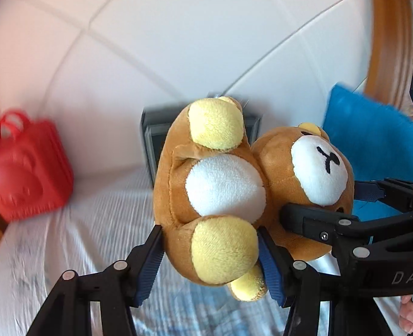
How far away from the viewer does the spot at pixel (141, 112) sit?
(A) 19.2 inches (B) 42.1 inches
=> (A) 19.2 inches
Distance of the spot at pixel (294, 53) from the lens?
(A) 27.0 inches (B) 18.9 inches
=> (B) 18.9 inches
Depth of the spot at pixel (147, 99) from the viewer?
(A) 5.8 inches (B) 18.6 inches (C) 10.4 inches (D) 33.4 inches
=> (B) 18.6 inches
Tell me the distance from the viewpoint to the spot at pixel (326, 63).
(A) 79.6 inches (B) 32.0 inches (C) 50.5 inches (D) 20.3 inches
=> (D) 20.3 inches
